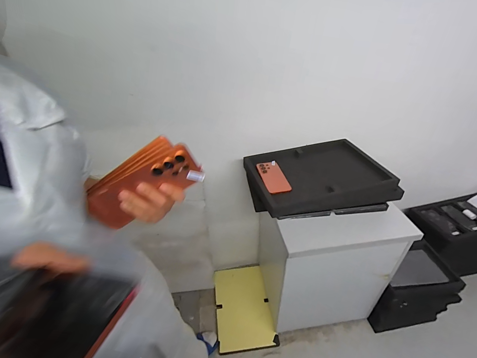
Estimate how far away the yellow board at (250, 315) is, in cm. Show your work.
Opposite edges: (237, 268), (249, 350)
Actual span across the view ~ 41.5 cm
Span in the image = sqrt((249 - 237)**2 + (350 - 268)**2) = 83 px
Focal length ~ 250 px
Distance from the camera = focal length * actual span / span in the image = 250 * 41.5 / 83 = 125.0 cm
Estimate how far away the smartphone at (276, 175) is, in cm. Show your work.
Opposite edges: (265, 162), (281, 192)
Actual span across the view ~ 11.6 cm
Span in the image = sqrt((281 - 265)**2 + (192 - 162)**2) = 34 px
Distance from the camera = focal length * actual span / span in the image = 250 * 11.6 / 34 = 85.3 cm
